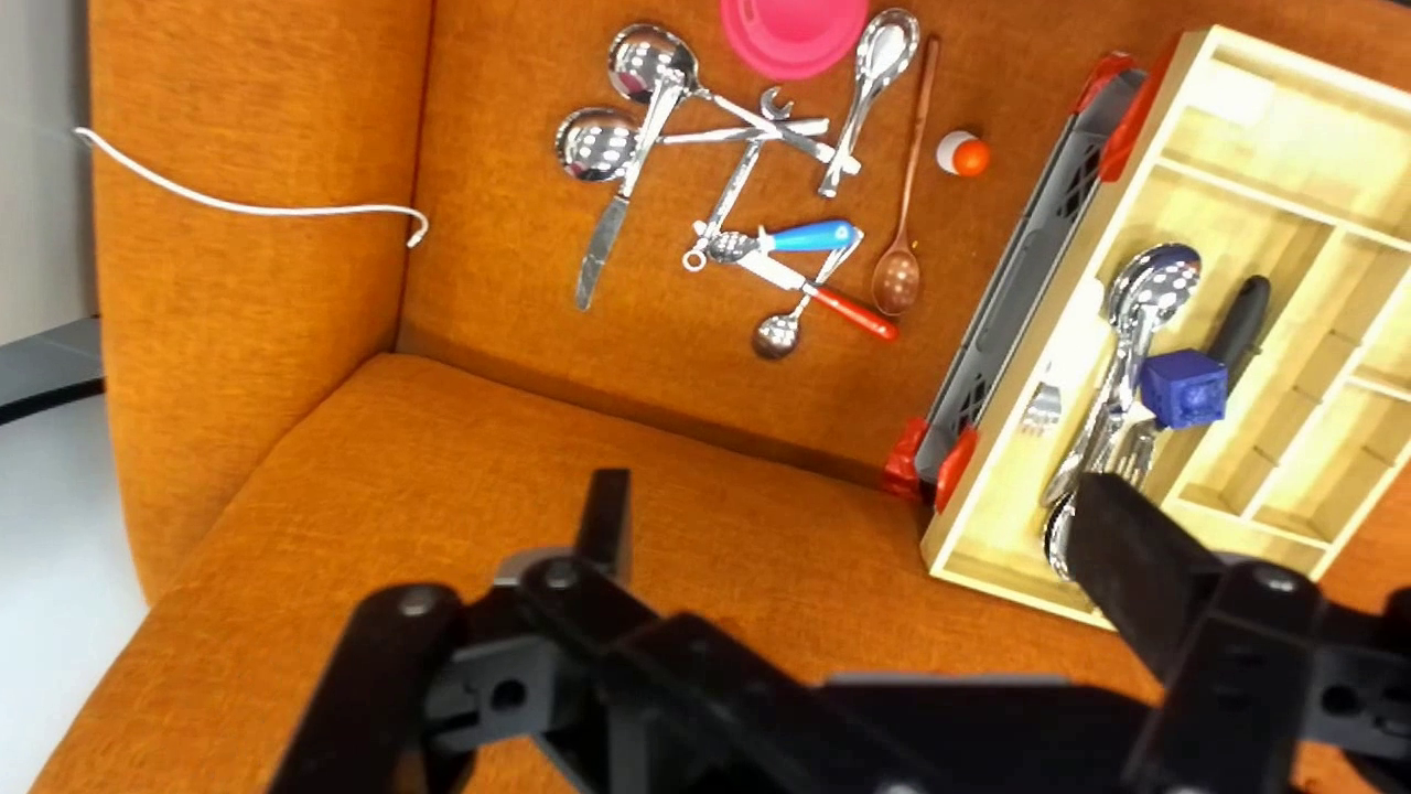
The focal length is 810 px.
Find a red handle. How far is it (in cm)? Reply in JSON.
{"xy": [825, 296], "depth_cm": 76.2}
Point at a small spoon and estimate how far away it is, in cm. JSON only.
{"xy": [776, 334], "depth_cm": 78.7}
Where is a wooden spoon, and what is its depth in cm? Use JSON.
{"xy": [898, 271], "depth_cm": 74.9}
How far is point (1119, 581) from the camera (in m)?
0.14
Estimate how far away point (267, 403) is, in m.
0.70
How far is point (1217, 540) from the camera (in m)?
0.71
